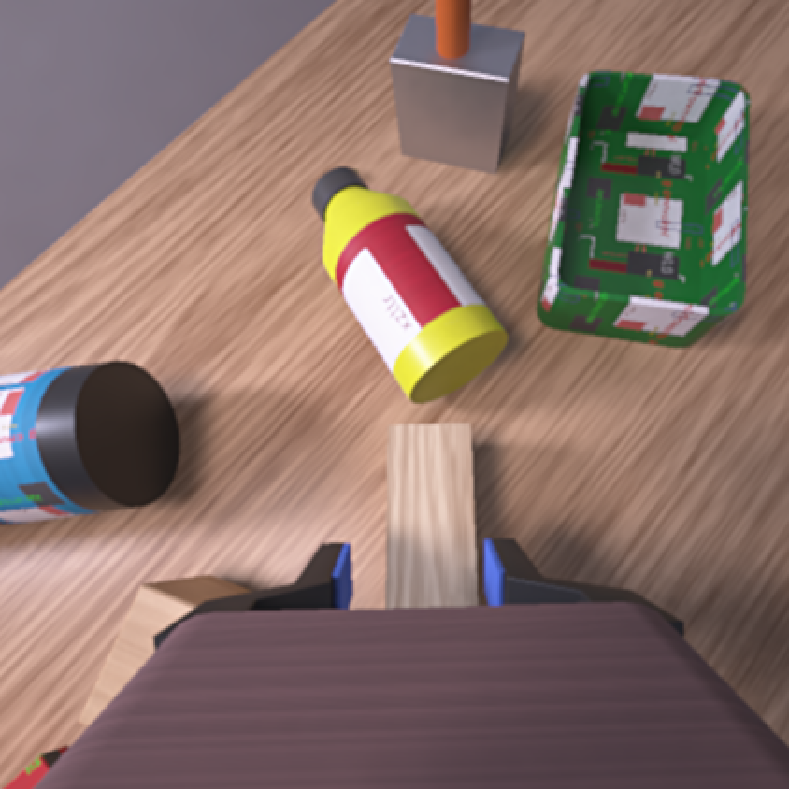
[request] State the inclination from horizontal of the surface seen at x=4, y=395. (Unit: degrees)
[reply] 23
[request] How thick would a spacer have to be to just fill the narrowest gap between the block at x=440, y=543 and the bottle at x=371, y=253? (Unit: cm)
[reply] 1.5
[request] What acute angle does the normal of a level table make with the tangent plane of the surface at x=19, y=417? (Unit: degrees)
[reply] 88
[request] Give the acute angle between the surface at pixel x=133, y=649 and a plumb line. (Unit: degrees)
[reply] 90
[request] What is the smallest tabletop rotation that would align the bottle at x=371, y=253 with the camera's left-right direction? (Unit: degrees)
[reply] 60
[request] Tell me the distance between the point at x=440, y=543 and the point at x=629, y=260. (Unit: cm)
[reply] 18.4
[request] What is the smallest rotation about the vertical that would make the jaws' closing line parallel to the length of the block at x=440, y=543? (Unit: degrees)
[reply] 89
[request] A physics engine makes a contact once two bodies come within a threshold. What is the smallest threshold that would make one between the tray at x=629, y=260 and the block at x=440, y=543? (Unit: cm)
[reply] 7.7
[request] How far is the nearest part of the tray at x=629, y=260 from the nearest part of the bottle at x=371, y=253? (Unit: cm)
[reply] 3.1
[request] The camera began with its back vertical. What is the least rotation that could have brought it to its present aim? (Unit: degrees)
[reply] 70
